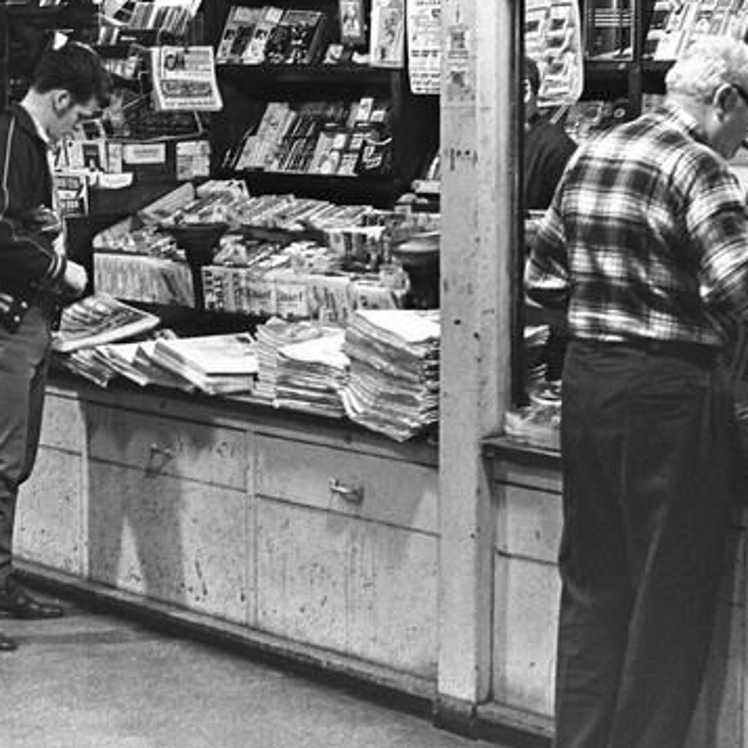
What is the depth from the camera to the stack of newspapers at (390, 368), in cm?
498.0
